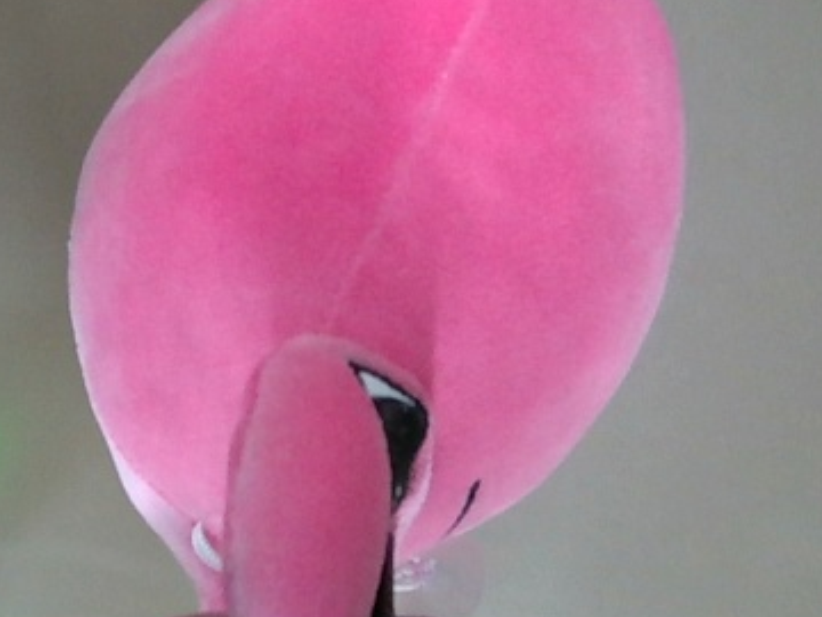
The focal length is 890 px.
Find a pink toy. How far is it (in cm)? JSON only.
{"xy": [377, 209], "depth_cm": 14.1}
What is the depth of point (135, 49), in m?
0.527
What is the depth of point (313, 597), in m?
0.110
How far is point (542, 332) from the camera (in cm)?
14.9
